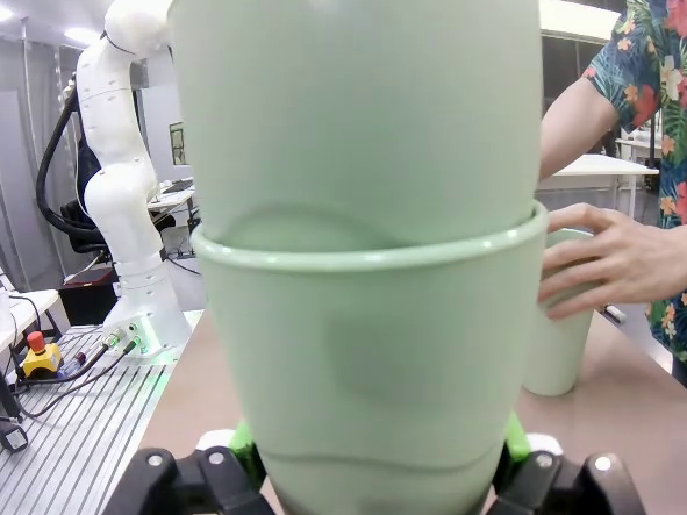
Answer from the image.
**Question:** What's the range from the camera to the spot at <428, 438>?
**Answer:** 0.076 metres or so.

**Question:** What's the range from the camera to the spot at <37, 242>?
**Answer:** 3.408 metres or so.

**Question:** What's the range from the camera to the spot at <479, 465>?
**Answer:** 0.085 metres or so.

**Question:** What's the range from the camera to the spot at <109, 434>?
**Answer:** 0.582 metres or so.

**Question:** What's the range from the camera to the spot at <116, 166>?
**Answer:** 0.691 metres or so.

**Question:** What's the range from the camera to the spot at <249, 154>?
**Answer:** 0.063 metres or so.

